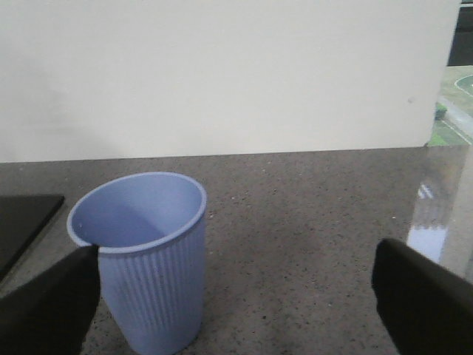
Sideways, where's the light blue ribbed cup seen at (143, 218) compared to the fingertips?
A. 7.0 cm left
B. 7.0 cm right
A
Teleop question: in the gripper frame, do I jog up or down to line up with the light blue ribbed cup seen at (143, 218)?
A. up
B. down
B
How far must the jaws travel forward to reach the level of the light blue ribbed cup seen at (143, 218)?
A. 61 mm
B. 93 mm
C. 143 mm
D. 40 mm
C
